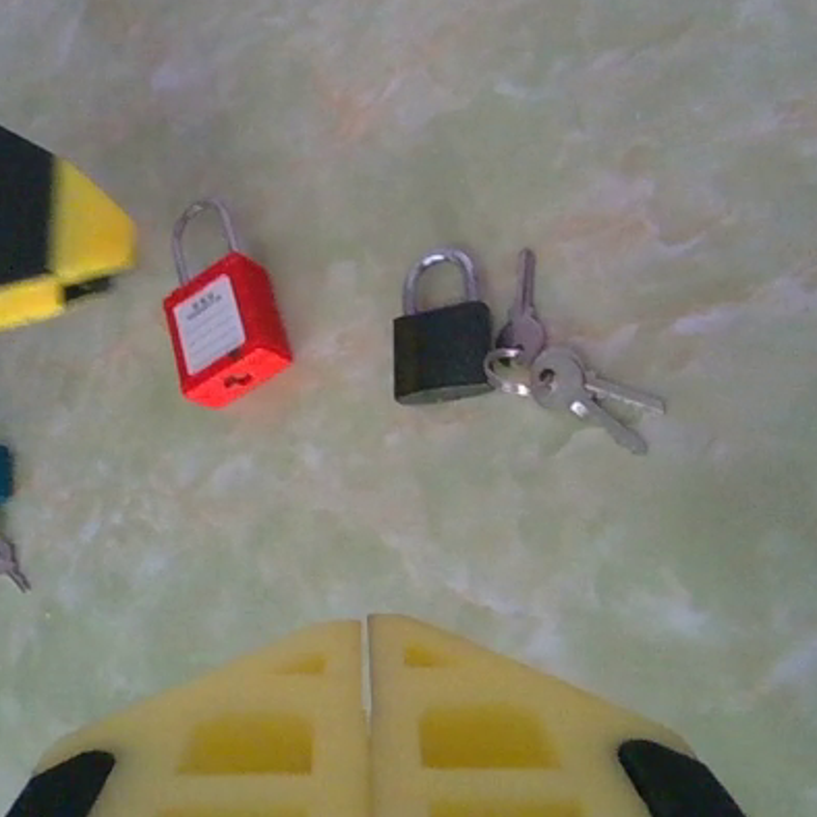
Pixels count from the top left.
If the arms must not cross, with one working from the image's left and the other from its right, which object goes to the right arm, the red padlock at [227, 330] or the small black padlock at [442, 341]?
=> the small black padlock
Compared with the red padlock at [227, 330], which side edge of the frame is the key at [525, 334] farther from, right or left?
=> left
